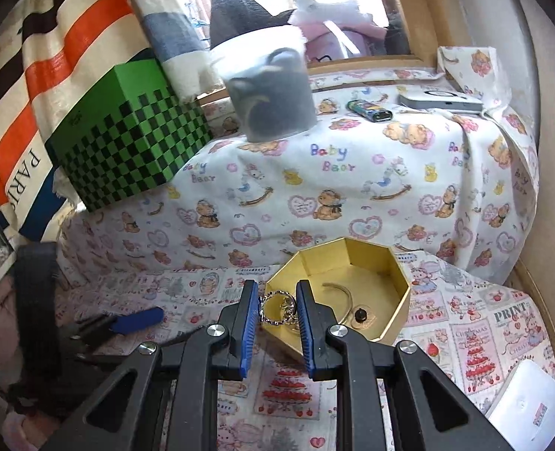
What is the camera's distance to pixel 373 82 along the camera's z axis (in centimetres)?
22.9

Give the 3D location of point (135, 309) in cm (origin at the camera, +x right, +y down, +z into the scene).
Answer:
(-20.4, 11.9, 26.7)

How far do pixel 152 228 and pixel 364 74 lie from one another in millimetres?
345

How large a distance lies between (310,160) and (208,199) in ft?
0.382

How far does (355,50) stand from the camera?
0.280 metres

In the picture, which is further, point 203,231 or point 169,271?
point 169,271

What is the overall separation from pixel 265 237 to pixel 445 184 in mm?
204

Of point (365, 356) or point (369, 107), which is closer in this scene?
point (365, 356)

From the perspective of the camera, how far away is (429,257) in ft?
0.725

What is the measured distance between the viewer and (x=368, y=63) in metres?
0.246

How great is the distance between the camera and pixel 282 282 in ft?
0.727

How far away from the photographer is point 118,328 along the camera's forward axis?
0.164 m

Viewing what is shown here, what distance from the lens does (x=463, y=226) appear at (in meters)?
0.189

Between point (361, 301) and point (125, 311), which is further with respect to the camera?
point (125, 311)

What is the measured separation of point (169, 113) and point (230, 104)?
0.096m

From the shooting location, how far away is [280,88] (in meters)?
0.176

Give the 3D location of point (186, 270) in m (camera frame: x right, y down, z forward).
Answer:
(-0.133, 0.065, 0.313)

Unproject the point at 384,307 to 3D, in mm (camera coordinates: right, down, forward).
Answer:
(97, 73, 181)

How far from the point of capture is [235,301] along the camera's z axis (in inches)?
9.63

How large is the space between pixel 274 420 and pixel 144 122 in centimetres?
28.0

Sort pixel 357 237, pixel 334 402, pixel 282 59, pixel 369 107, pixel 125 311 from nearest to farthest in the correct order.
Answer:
1. pixel 334 402
2. pixel 282 59
3. pixel 369 107
4. pixel 357 237
5. pixel 125 311

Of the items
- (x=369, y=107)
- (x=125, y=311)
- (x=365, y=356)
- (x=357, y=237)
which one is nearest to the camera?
(x=365, y=356)

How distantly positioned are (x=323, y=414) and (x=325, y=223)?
0.594 feet
